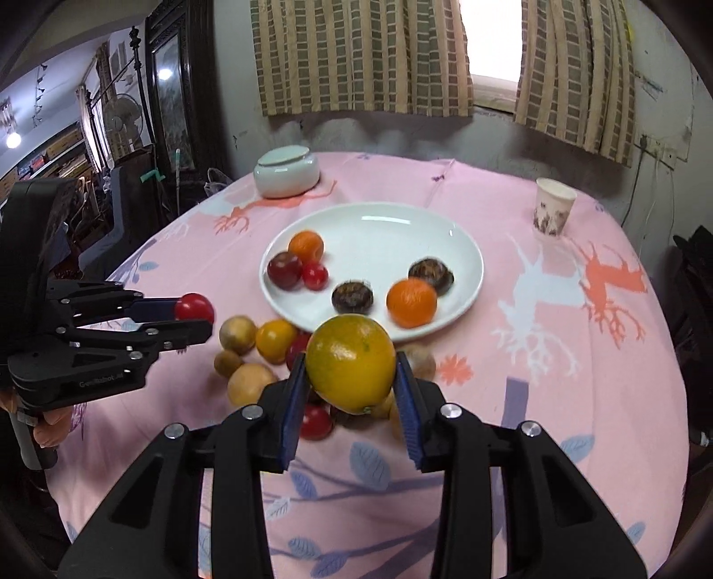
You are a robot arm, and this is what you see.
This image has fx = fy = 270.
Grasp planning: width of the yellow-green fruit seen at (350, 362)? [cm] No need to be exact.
4 centimetres

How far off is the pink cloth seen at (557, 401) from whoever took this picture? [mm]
182 millimetres

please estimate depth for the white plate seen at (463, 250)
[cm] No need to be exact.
32 centimetres

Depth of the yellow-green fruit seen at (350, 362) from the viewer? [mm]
100 millimetres

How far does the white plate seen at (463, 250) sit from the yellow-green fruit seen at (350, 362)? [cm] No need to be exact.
27 centimetres

